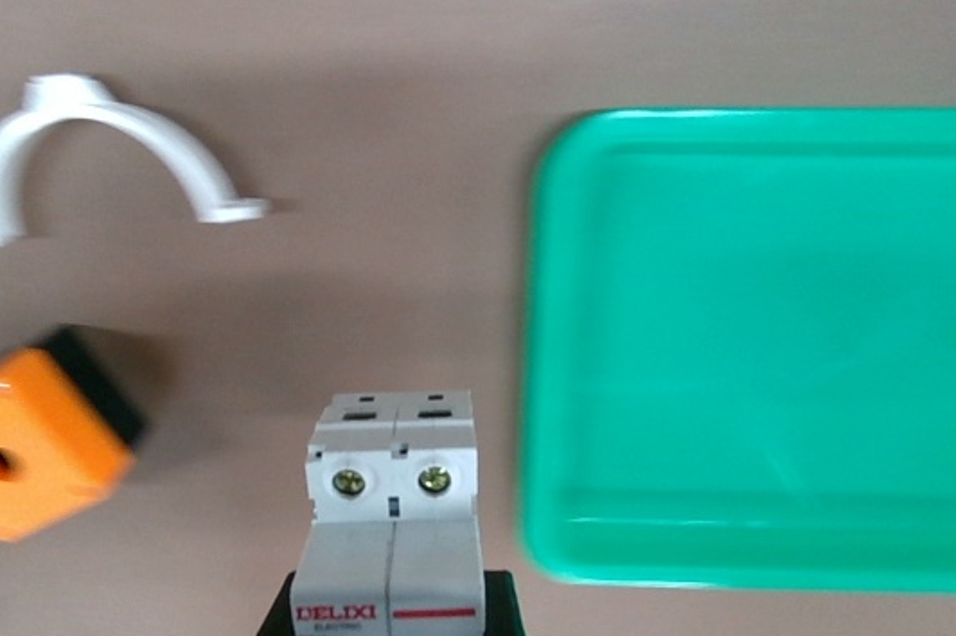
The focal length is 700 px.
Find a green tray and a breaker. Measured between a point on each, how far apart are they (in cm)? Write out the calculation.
Green tray: pixel (770, 381), depth ≈ 37.2 cm
Breaker: pixel (390, 575), depth ≈ 13.4 cm
Gap across the image ≈ 18.7 cm
Depth gap = 37.2 - 13.4 = 23.8 cm
Distance = √(gap across the image² + depth gap²) = √(18.7² + 23.8²) = 30.3 cm
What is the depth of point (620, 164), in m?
0.33
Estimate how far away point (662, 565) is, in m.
0.40
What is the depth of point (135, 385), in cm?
39.1
